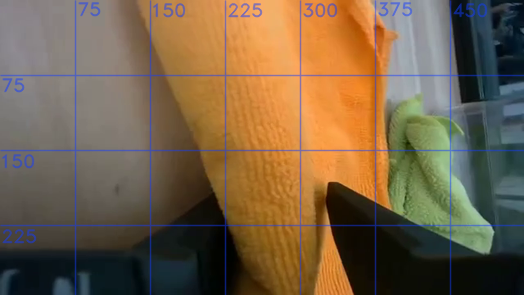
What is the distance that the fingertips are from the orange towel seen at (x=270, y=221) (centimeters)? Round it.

4 cm

